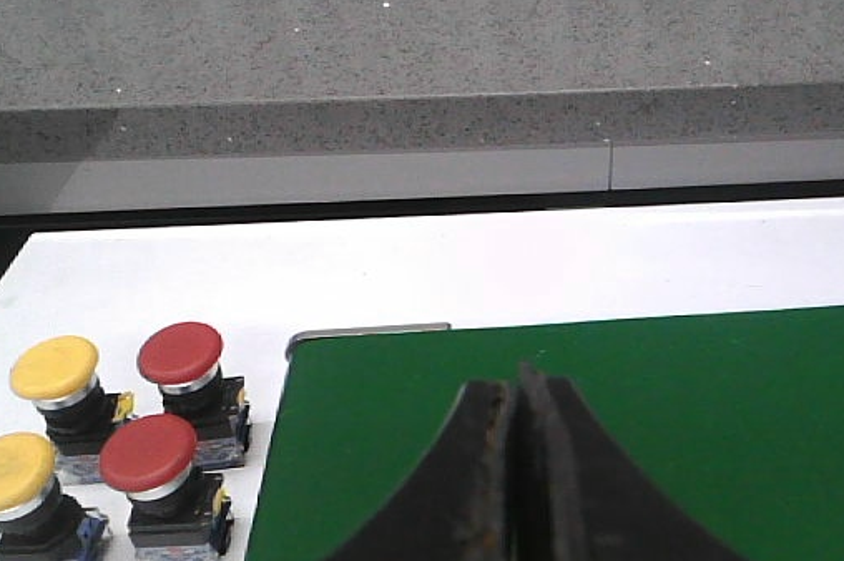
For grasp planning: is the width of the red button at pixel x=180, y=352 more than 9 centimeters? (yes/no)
no
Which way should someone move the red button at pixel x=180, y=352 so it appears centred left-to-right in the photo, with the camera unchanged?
right
